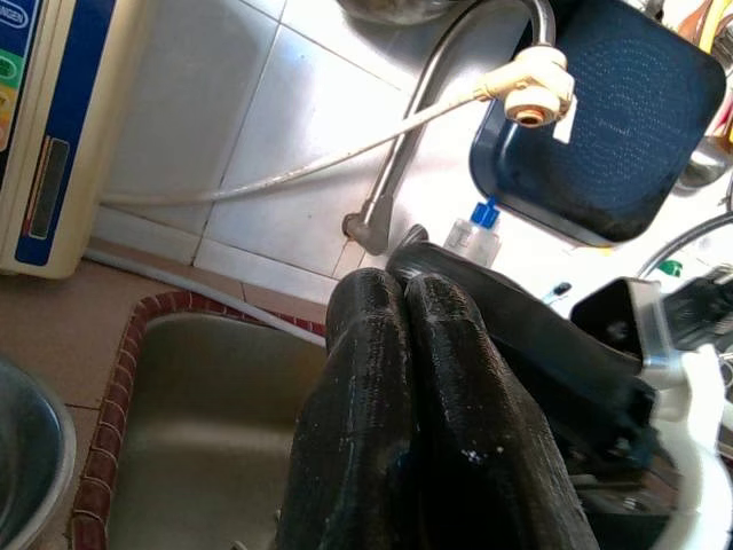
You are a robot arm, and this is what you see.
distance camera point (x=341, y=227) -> approx. 0.571 m
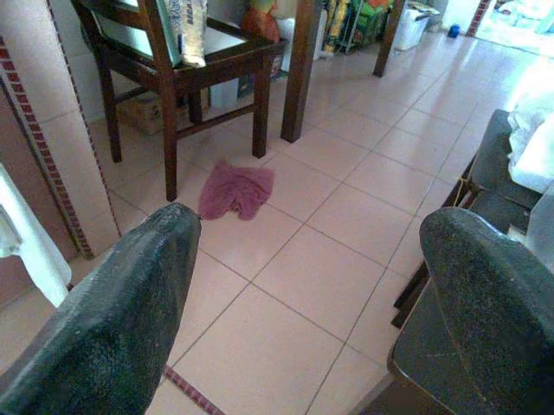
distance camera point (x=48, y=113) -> approx. 0.691 m
